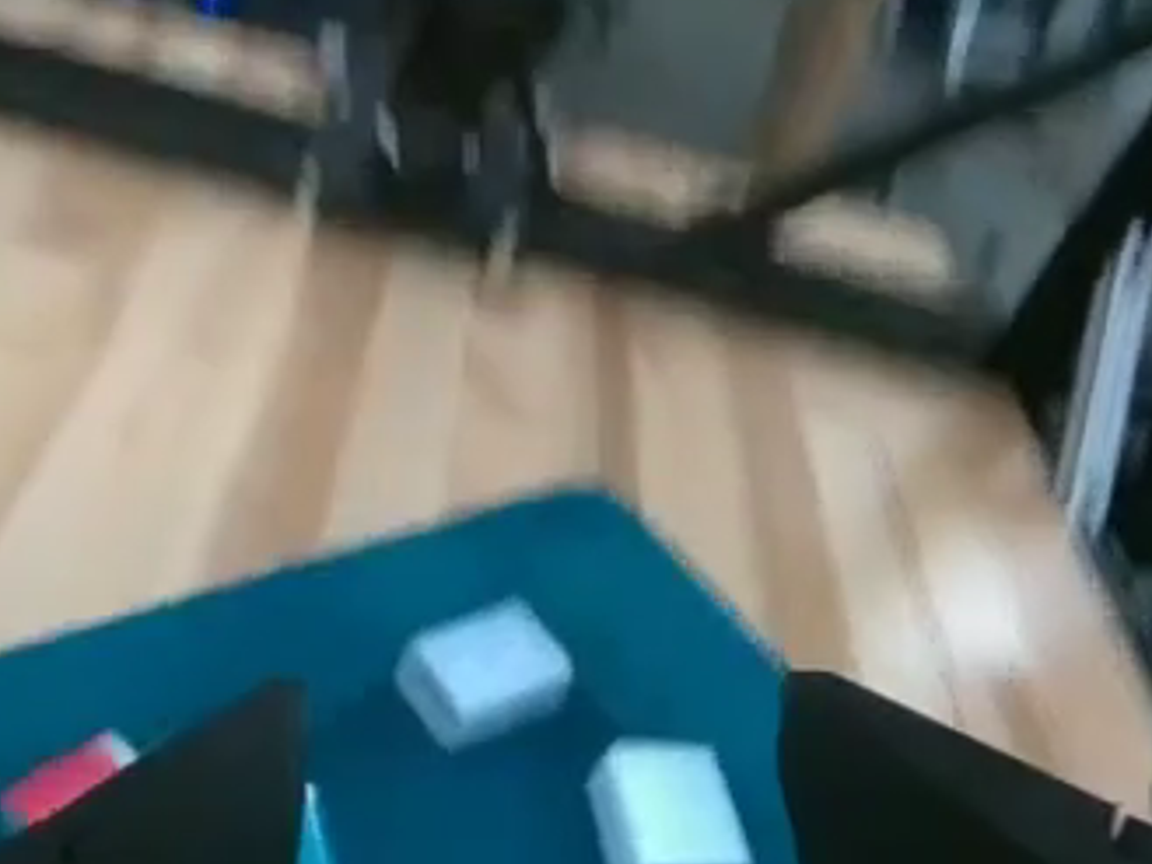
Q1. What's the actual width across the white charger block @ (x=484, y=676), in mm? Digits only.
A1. 53

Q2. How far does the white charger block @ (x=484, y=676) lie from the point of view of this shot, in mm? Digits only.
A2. 378

